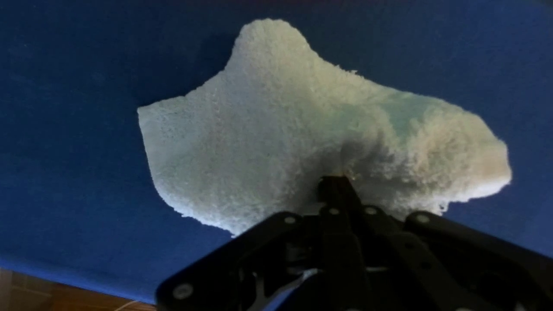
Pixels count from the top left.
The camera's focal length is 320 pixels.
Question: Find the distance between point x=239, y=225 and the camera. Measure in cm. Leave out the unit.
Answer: 17.2

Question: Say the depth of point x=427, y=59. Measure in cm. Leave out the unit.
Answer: 22.8

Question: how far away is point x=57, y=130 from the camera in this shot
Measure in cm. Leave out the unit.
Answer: 22.4

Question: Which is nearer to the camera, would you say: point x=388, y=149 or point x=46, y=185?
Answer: point x=388, y=149

